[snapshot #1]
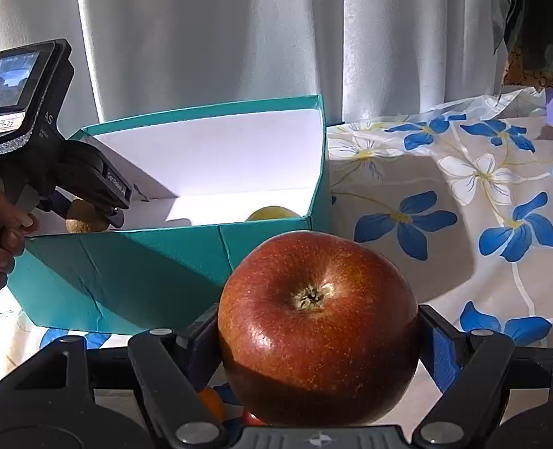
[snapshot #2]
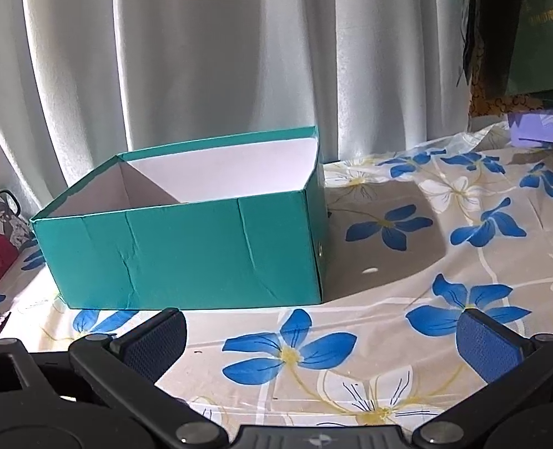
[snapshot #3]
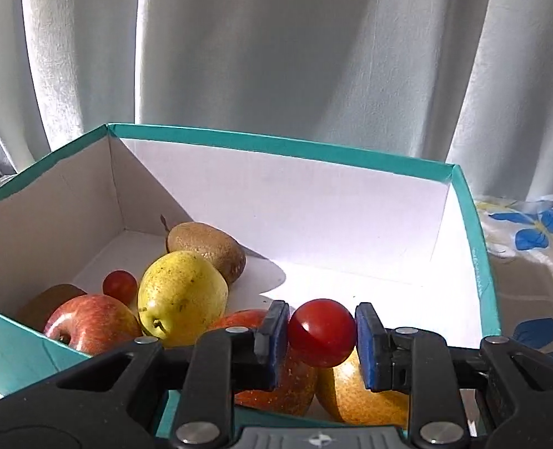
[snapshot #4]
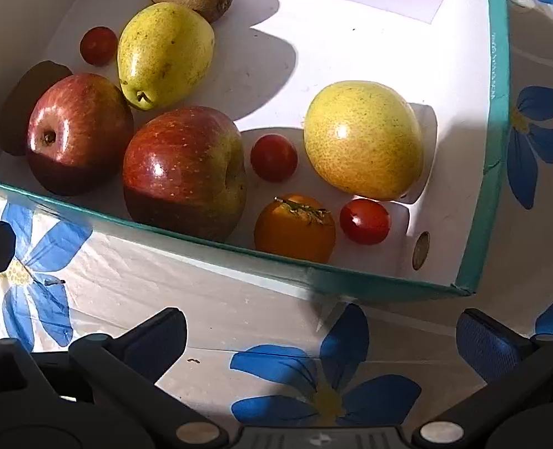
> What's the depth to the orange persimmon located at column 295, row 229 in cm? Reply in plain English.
Roughly 19.9cm.
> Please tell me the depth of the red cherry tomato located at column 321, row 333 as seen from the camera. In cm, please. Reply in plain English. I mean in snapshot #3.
It's 12.6cm away.
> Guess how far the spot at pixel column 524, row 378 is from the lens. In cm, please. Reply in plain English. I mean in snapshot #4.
The depth is 6.5cm.
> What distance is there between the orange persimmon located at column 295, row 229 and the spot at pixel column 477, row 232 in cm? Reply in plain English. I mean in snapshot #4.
My estimate is 9.1cm.
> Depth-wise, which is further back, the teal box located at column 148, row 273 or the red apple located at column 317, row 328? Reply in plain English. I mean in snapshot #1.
The teal box is more distant.
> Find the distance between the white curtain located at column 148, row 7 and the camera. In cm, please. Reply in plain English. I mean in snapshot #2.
Roughly 52.9cm from the viewpoint.
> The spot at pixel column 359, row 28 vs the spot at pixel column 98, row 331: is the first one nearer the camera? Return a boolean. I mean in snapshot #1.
false
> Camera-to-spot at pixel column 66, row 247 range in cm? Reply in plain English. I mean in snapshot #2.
I'd estimate 37.3cm.
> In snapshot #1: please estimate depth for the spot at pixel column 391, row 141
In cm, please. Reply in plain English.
Around 51.1cm.
